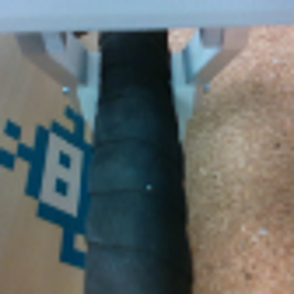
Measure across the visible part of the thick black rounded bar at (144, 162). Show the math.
Real size ≈ 3.0 cm
Edges: (92, 162), (180, 162)
Apparent size = 180 - 92 = 88 px
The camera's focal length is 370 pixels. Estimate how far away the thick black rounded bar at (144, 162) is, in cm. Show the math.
Depth = focal length × real size / apparent size = 370 × 3.0 / 88 = 12.6 cm
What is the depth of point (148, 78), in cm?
13.8
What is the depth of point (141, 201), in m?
0.113
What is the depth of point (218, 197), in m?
0.267
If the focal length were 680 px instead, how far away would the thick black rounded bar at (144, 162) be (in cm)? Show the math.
Depth = focal length × real size / apparent size = 680 × 3.0 / 88 = 23.2 cm
